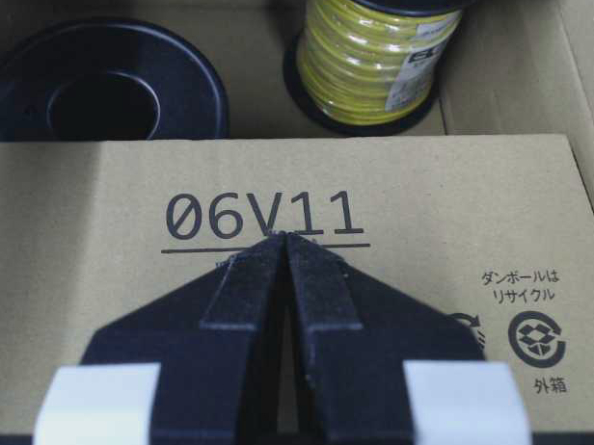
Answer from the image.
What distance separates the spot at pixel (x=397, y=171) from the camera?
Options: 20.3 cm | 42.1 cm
20.3 cm
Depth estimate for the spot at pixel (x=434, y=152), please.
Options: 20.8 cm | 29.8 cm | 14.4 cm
20.8 cm
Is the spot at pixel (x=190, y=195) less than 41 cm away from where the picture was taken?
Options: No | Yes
Yes
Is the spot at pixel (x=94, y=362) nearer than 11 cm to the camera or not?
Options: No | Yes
Yes
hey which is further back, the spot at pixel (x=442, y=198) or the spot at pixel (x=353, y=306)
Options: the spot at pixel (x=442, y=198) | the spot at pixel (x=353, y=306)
the spot at pixel (x=442, y=198)
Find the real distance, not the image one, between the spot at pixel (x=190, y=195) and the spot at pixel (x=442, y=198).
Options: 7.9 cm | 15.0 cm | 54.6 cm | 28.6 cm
7.9 cm
